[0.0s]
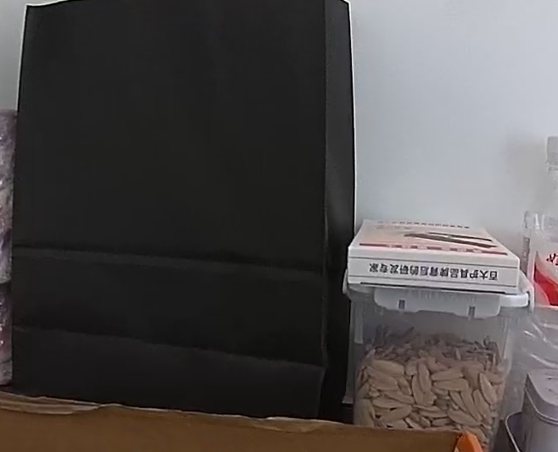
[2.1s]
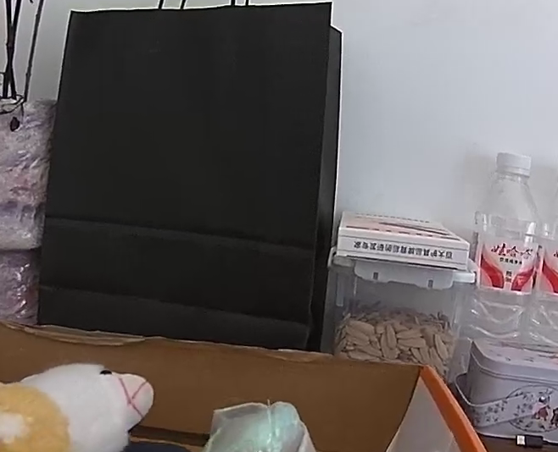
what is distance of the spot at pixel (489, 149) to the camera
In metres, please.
Maybe 0.590 metres.

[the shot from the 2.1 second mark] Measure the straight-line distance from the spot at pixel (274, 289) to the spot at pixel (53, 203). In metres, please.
Close to 0.223 metres.

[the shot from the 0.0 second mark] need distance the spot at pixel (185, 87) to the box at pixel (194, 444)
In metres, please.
Roughly 0.247 metres in a straight line.

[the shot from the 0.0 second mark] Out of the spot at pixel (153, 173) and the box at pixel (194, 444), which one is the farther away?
The spot at pixel (153, 173), it's more distant.

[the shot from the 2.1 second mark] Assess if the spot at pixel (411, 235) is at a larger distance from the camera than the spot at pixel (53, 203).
No

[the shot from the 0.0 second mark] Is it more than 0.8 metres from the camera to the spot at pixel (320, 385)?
No

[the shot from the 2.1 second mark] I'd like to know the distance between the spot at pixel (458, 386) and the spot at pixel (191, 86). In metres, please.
I get 0.344 metres.

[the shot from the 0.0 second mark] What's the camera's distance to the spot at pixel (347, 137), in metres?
Maybe 0.443 metres.

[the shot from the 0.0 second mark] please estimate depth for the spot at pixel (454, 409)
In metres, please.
That's 0.381 metres.

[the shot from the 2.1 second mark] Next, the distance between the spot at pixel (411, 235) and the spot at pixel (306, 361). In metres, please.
It's about 0.128 metres.

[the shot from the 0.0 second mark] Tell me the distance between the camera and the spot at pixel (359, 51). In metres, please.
I'd say 0.500 metres.

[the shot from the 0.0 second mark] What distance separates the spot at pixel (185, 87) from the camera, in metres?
Close to 0.432 metres.

